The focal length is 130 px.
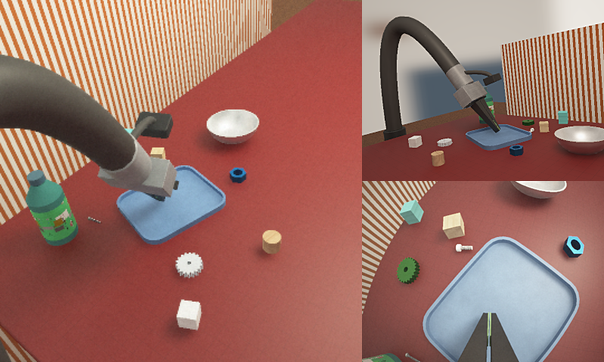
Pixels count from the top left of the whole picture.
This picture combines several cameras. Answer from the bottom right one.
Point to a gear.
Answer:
[411,271]

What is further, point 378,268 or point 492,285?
point 378,268

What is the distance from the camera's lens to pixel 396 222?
0.435 meters

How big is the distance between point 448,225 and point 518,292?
0.479 feet

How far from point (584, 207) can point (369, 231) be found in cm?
66.7

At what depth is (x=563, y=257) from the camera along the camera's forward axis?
7.10 inches

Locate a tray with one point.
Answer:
[509,294]

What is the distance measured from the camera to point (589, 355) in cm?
12.4

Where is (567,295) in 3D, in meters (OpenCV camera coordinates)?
(0.124, 0.036, 0.159)

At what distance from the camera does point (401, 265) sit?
19.6 centimetres

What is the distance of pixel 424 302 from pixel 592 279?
0.921 feet

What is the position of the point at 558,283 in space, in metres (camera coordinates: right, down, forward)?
(0.112, 0.018, 0.166)

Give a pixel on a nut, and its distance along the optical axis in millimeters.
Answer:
[575,244], 178 millimeters

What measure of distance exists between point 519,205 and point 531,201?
0.032 m

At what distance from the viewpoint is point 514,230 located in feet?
0.673

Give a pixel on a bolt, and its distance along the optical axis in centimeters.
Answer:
[461,248], 19.7 centimeters

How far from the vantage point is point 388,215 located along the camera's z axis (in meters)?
0.380

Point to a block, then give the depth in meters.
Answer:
(453,226), 0.186 meters

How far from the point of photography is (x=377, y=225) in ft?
1.143

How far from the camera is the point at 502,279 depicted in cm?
17.9

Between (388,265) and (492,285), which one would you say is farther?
(388,265)
